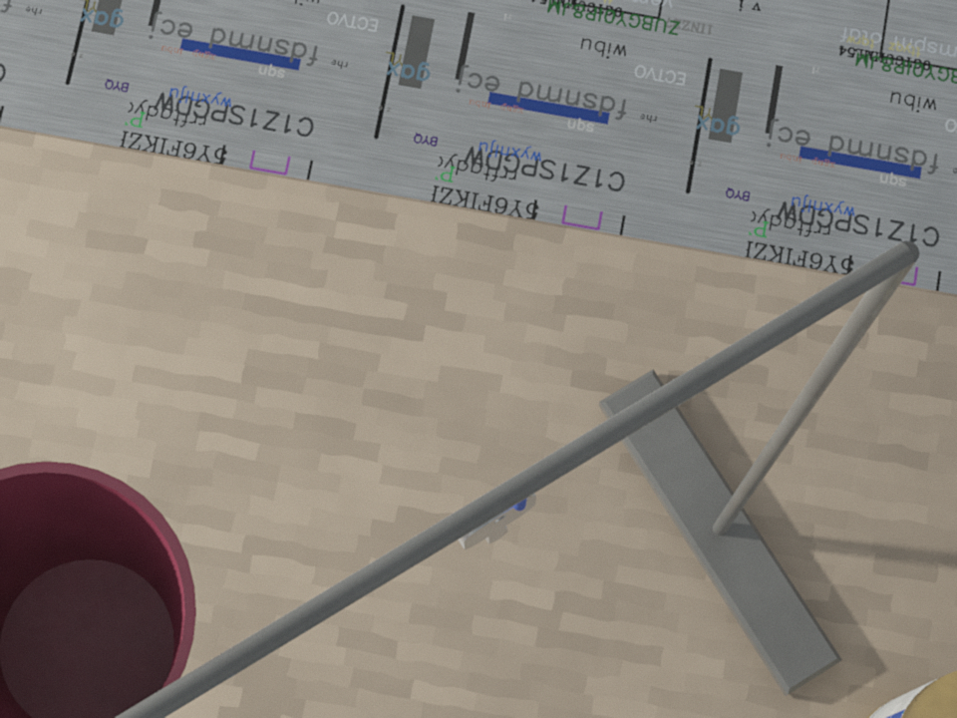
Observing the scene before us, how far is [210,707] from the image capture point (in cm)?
101.5

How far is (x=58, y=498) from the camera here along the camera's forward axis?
0.60 metres

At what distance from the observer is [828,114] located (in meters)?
1.85

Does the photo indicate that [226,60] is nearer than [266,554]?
No

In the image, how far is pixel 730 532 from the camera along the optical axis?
1023mm

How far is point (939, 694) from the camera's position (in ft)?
2.87

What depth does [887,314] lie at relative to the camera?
106.1 centimetres

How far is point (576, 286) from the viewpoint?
3.488 ft

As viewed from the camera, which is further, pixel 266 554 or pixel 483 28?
pixel 483 28

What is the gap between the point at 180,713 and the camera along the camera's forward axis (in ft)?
3.33

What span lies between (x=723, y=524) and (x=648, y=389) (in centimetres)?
8.0

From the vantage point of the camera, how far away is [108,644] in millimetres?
648

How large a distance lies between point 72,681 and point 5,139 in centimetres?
49.1

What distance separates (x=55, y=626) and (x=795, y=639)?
453mm

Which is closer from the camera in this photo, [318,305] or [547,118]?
[318,305]

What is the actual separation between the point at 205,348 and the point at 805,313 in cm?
52.0

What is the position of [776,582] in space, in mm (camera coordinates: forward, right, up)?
(1018, 136, -103)

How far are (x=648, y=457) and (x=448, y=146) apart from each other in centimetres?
84.2

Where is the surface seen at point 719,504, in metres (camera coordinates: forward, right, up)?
(1.026, 0.111, -0.067)

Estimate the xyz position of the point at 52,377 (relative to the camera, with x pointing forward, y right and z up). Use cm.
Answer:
(105.1, -20.2, -0.9)

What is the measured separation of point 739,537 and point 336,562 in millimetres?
187
